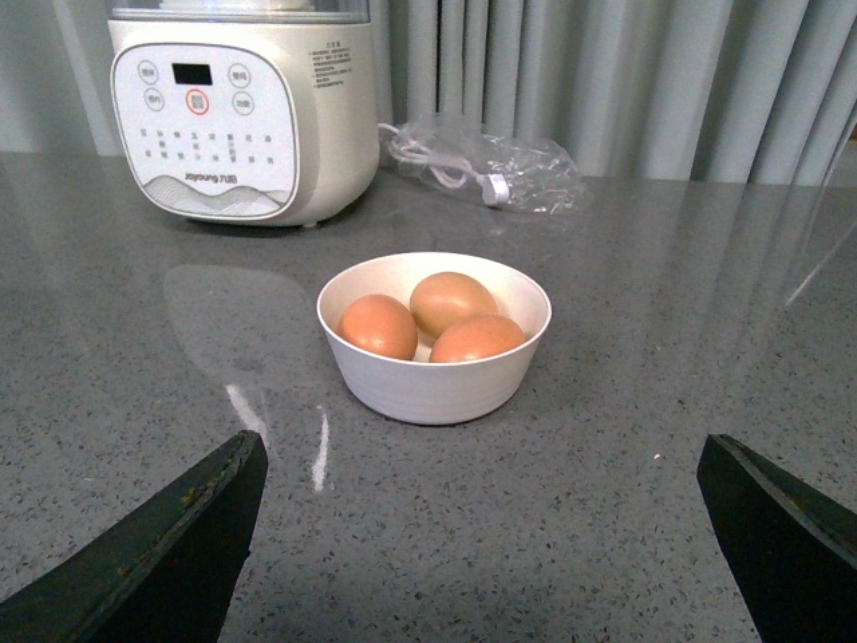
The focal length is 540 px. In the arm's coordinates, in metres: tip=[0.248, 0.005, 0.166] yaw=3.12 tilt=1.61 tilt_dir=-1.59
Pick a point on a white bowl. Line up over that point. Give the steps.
White bowl: at (429, 389)
Spot straight below the gripper: below the image
Offset right in the image ≈ -0.011 m
Offset up in the image ≈ 0.118 m
Image right, in the arm's axes = (cos(yaw), sin(yaw)) = (cos(3.12), sin(3.12)) = (-1.000, 0.022)
Image up, in the arm's axes = (-sin(yaw), cos(yaw)) = (-0.022, -1.000)
Move = offset right × image right + offset up × image up = -0.011 × (-1.000, 0.022) + 0.118 × (-0.022, -1.000) = (0.008, -0.118) m
Target = tip + move = (0.248, 0.005) + (0.008, -0.118) = (0.256, -0.113) m
Distance to move = √(0.008² + (-0.118)²) = 0.118 m
Lined up before the move (within 0.02 m)? 0.118 ≥ 0.02, so no
